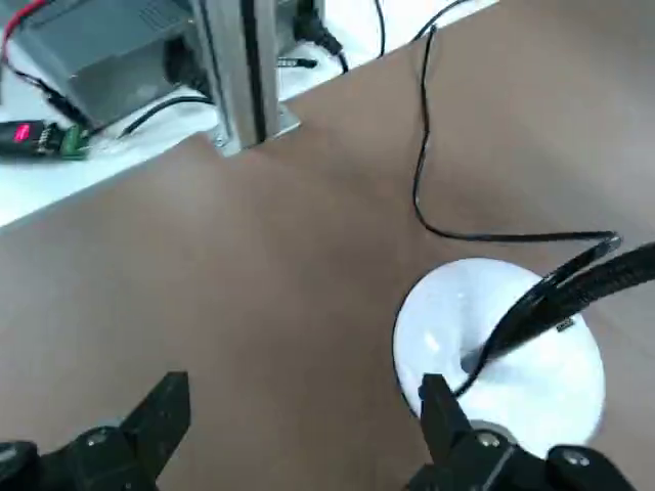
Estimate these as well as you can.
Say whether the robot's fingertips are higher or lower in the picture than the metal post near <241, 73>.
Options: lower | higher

lower

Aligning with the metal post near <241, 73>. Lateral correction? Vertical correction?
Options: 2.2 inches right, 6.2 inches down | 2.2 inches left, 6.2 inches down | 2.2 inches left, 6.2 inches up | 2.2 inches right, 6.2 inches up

2.2 inches left, 6.2 inches up

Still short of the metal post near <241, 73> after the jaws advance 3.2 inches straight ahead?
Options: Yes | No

Yes

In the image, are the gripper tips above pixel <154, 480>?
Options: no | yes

yes

